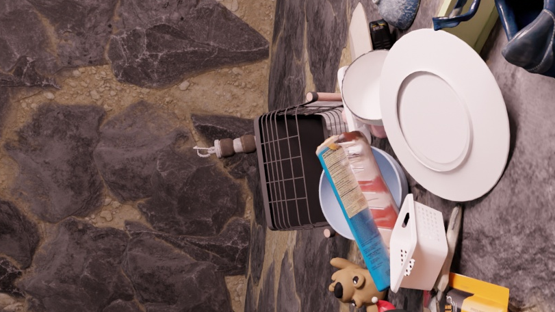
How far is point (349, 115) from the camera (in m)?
0.994
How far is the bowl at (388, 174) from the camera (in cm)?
99.3
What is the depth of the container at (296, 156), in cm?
110.3
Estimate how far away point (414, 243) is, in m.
0.773
